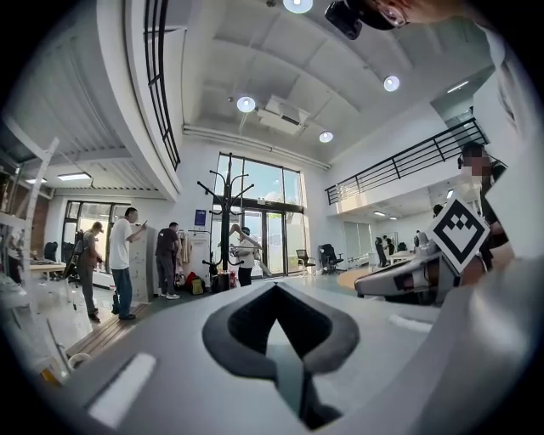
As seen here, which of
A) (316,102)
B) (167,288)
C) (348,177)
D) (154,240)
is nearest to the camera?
(167,288)

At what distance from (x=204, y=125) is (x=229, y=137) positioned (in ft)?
3.79

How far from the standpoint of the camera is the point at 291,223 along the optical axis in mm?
4853

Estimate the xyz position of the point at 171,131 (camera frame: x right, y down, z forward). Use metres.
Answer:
(-2.398, -2.014, 2.210)

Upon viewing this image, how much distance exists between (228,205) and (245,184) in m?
3.80

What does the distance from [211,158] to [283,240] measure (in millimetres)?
3831

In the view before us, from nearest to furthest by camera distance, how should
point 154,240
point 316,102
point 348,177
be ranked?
point 154,240 → point 316,102 → point 348,177

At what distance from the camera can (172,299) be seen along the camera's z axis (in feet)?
6.58

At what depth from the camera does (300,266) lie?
457.4cm

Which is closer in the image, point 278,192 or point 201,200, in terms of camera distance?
point 201,200

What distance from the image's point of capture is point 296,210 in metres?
5.03

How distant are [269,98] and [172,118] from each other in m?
2.75

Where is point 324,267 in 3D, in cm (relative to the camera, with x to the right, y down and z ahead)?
(189.8, 188.9, 440.4)

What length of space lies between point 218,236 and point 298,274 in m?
3.12

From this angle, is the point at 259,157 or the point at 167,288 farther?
the point at 259,157

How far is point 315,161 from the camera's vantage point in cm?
516.0

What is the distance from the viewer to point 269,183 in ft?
15.87

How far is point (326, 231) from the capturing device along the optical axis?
5.05 meters

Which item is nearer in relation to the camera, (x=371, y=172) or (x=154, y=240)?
(x=154, y=240)

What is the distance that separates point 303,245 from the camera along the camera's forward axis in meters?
4.83

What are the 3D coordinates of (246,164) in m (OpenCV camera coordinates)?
(-1.025, -1.979, 4.597)

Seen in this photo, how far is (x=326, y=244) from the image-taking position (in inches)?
192.43

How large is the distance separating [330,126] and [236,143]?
12.786 feet
